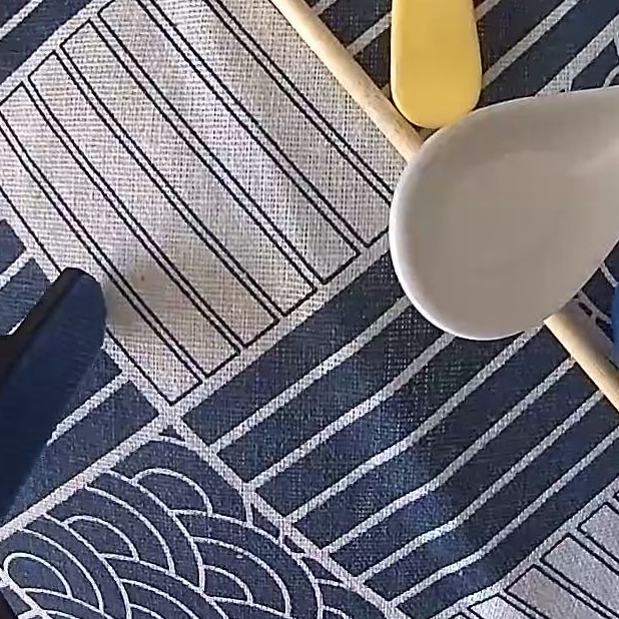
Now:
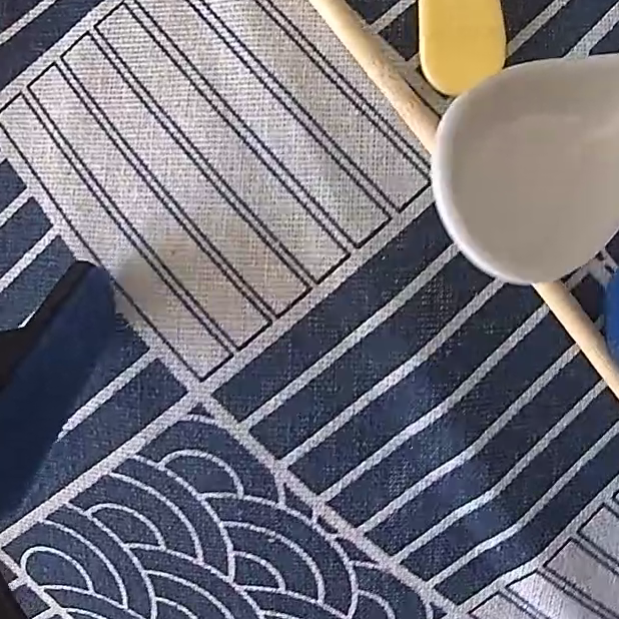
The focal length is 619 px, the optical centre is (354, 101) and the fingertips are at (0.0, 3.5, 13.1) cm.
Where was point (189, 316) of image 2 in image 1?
[159, 342]
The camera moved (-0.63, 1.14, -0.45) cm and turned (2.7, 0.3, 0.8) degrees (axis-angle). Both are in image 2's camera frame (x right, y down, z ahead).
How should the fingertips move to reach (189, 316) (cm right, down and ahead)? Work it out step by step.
Same point in image 1: (159, 342)
Lens distortion: too large to triangulate
Depth ≈ 11.3 cm
Right of the camera ≈ -3.2 cm
Down from the camera ≈ 4.2 cm
From the fingertips = (right, down, depth) − fingertips = (-3.2, 4.2, 11.3) − (0.0, 3.5, 13.1) = (-3.2, 0.7, -1.8) cm
Would closing now pinch that exact spot? maybe
